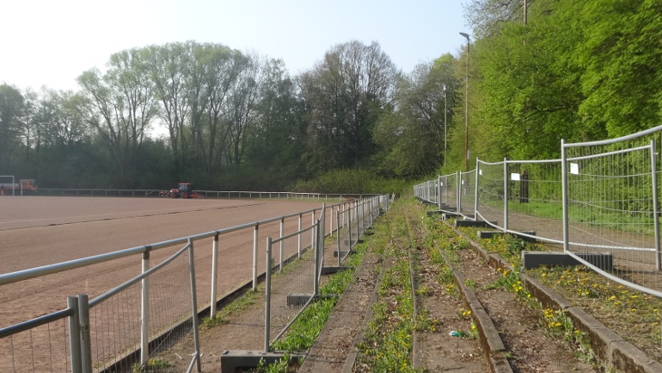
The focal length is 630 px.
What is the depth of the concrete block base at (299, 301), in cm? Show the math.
Edge pixels: (286, 298), (310, 298)
Physical size ≈ 33.4 cm
Size in pixels = 310 − 286 = 24 px
Depth = focal length × physical size ÷ size in pixels = 630 × 33.4 ÷ 24 = 876.8 cm
